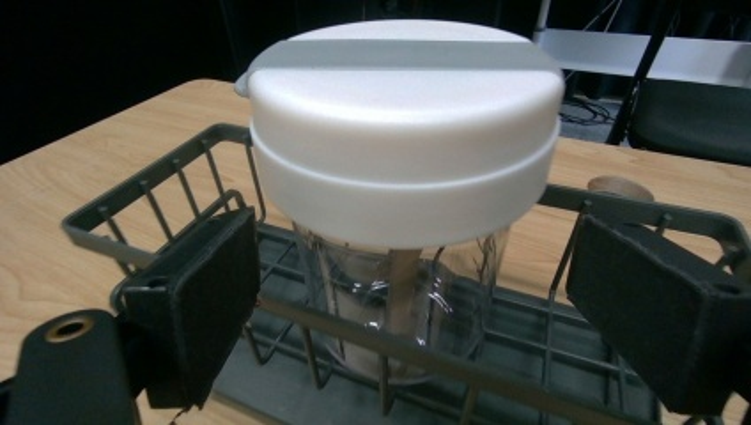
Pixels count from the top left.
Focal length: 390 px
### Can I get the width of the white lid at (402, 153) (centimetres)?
Approximately 4.1 cm.

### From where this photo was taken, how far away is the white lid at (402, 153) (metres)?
Approximately 0.074 m.

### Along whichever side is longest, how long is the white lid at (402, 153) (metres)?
Approximately 0.069 m.

